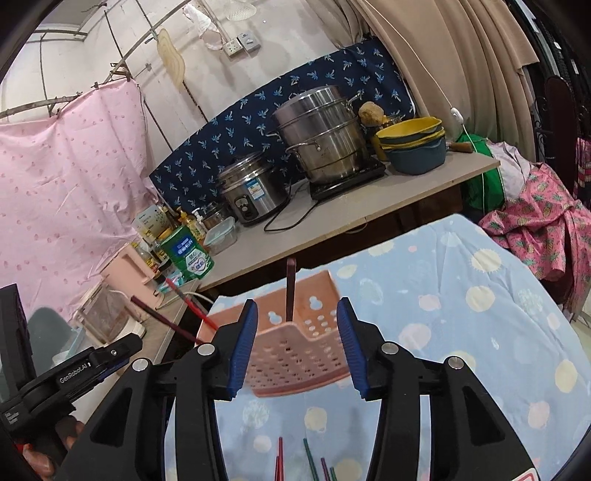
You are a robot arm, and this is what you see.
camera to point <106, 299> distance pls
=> 24.1 in.
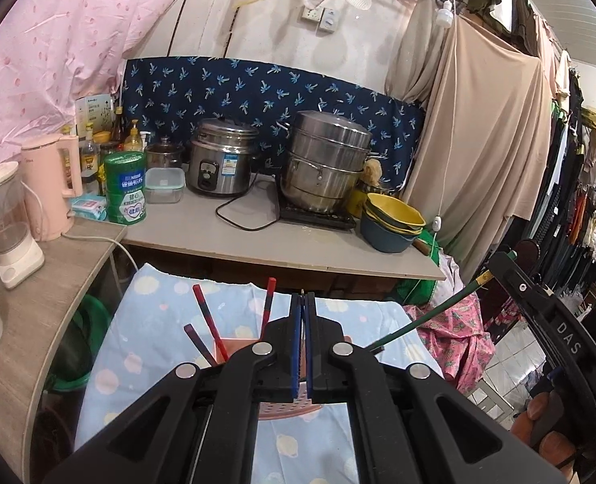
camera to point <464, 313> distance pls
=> 33.9 in.
